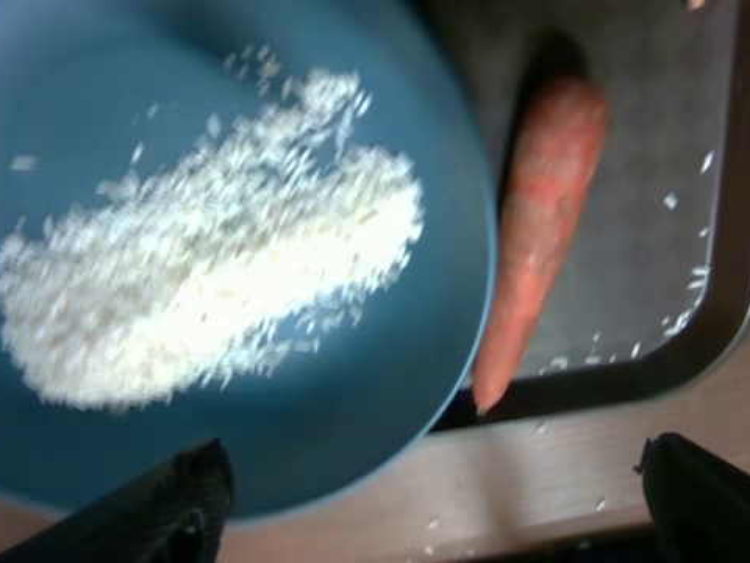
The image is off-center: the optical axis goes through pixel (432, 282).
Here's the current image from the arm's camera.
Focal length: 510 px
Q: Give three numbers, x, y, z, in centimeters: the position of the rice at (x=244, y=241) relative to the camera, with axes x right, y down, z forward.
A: (-6.4, -1.4, 17.3)
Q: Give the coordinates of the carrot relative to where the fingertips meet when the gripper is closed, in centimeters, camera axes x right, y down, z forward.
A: (3.8, -7.8, 5.1)
